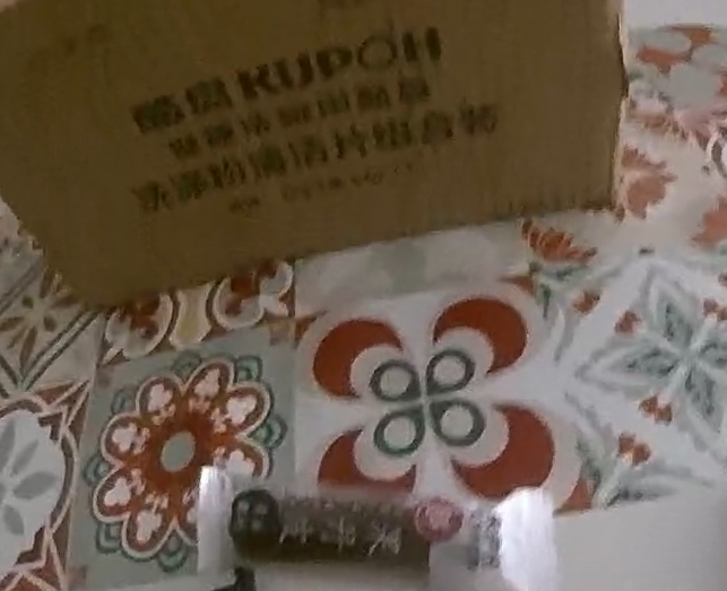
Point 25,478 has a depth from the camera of 25.3 cm.
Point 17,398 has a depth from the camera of 28.4 cm.
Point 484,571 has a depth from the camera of 17.3 cm.
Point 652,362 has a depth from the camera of 21.7 cm.
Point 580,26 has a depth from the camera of 20.5 cm.
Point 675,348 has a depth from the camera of 21.8 cm.
